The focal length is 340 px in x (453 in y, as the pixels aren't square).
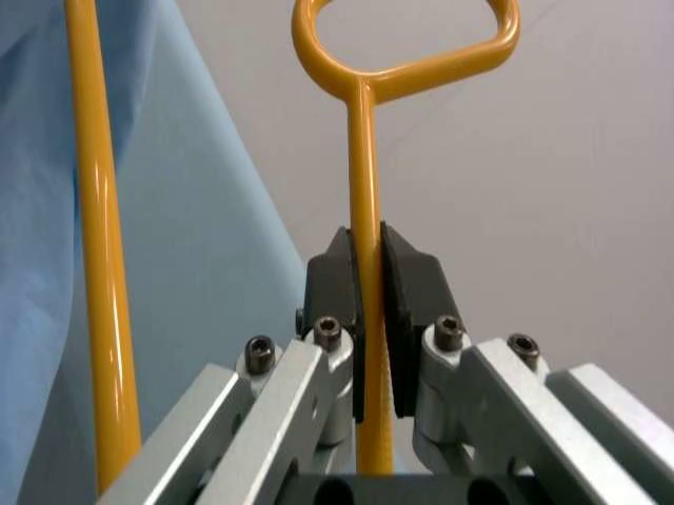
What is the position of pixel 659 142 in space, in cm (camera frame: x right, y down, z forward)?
(64.8, -16.6, 67.1)

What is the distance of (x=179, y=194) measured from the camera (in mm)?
604

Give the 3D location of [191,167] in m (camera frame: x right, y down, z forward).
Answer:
(-0.256, -0.117, 0.613)

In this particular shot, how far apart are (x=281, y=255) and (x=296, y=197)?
0.147 meters

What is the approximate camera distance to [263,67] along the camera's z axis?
2.524 feet

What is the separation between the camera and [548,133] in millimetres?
691

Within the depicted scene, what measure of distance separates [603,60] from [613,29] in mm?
61

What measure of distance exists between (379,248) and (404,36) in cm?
74.6

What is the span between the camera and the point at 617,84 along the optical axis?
2.294 ft

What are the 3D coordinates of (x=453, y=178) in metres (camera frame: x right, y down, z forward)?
(0.242, -0.115, 0.688)

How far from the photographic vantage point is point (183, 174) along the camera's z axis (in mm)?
611

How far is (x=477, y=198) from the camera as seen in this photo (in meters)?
0.676

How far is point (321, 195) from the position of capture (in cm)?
71.0

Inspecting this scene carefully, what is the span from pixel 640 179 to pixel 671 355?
9.92 inches

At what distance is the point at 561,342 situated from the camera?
0.613 m

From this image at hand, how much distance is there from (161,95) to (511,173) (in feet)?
2.265

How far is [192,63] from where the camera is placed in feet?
2.218

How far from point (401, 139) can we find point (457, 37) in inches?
8.80
